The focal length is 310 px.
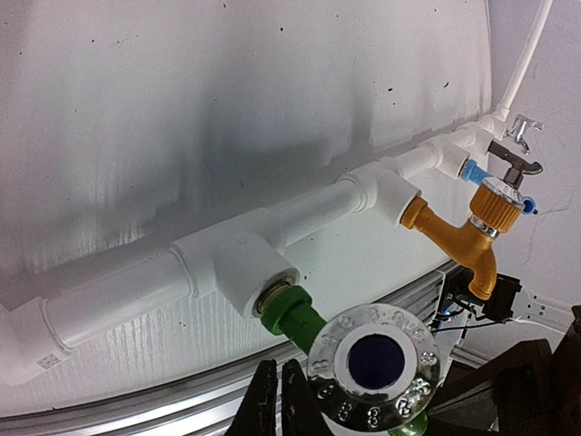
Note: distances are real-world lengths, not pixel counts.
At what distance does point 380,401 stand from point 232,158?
15.5 cm

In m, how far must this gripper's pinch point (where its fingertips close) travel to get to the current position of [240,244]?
0.076

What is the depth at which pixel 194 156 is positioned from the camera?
0.562ft

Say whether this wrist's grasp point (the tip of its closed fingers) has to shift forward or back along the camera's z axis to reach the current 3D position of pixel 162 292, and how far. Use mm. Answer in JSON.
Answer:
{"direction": "forward", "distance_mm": 48}

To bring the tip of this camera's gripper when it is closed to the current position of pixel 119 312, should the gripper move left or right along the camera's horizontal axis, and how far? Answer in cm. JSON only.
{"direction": "left", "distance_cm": 7.9}

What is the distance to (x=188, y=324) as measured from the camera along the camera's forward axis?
188 millimetres

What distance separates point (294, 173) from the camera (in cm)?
22.4

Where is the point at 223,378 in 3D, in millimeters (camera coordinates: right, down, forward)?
(-45, 125, 208)

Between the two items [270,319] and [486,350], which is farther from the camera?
[486,350]

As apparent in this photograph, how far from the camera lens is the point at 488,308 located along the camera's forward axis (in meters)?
0.465

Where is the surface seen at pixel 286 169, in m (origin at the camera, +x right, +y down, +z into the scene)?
(0.002, -0.031, 0.218)

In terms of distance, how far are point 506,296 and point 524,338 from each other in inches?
12.29

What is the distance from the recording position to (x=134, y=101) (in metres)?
0.141

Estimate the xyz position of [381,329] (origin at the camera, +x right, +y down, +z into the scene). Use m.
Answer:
(0.030, 0.035, 0.086)

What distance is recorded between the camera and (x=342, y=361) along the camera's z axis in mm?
82

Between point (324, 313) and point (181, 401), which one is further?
point (324, 313)

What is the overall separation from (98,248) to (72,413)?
0.376 ft

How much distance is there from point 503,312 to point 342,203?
447 millimetres

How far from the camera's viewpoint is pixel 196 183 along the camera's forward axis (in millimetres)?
175

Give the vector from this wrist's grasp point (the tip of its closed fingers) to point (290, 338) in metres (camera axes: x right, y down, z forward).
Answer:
(0.003, 0.008, 0.045)

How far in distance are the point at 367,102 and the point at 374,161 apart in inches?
2.23

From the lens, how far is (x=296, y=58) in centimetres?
20.4

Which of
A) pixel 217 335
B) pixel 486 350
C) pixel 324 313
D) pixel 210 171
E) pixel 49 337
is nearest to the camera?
pixel 49 337

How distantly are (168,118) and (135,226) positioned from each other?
6.2cm

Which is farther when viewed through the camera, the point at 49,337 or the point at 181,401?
the point at 181,401

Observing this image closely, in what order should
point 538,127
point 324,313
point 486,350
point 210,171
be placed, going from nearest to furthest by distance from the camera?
point 210,171 < point 324,313 < point 538,127 < point 486,350

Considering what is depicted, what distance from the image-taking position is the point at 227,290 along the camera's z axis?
0.149 m
